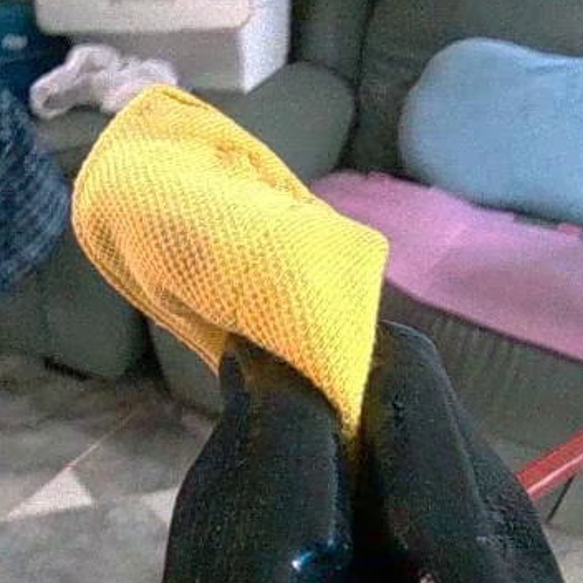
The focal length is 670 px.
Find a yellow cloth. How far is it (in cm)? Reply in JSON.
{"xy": [192, 219], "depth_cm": 8.2}
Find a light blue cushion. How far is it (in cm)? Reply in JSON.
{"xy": [545, 113], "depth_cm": 109.4}
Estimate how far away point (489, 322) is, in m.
0.879
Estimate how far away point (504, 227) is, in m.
1.082
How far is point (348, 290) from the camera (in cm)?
7.8
